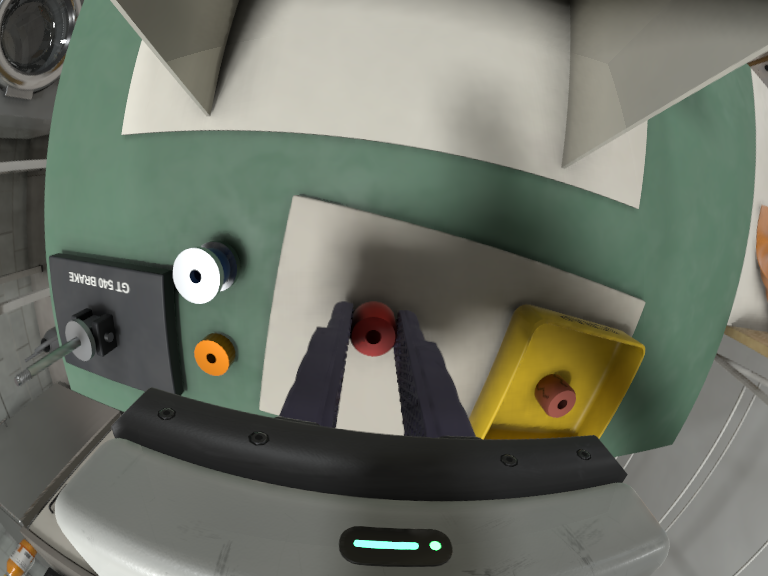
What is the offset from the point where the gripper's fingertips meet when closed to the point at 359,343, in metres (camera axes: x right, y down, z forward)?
(-0.008, 0.009, -0.018)

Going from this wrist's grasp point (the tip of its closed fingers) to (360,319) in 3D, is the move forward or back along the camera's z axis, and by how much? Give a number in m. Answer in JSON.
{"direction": "back", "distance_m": 0.021}

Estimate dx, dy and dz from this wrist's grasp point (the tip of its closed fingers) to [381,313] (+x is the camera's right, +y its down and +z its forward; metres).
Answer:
(0.005, -0.008, -0.019)

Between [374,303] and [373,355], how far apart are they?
32 mm

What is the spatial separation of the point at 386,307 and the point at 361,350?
0.031 m

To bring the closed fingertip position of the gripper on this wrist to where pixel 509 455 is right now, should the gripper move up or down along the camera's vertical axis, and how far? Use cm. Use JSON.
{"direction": "down", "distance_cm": 1.8}

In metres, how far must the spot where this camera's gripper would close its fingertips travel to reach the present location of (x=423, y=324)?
0.038

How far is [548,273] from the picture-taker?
21.8 cm

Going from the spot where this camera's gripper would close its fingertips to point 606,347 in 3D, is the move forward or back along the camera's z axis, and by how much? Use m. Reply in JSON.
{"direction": "forward", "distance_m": 0.027}

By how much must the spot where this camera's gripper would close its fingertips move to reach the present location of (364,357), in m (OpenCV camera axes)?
(-0.007, 0.027, 0.024)

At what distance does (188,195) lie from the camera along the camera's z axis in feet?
0.666

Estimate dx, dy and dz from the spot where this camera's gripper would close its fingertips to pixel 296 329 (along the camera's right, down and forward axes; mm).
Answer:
(-54, 6, 17)

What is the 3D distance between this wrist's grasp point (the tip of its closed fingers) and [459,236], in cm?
8.2

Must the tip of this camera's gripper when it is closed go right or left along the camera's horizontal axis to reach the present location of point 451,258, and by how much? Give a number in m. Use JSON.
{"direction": "right", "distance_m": 0.051}

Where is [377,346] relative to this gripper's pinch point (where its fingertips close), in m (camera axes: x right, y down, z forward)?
(0.003, 0.011, -0.017)

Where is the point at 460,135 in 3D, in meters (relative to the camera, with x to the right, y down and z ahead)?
(0.050, -0.099, 0.197)

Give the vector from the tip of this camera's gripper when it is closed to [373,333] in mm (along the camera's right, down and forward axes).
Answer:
(0, 6, -3)

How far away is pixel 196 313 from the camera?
22.7cm

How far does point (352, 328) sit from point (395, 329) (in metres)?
0.025

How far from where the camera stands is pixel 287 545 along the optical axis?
0.131ft
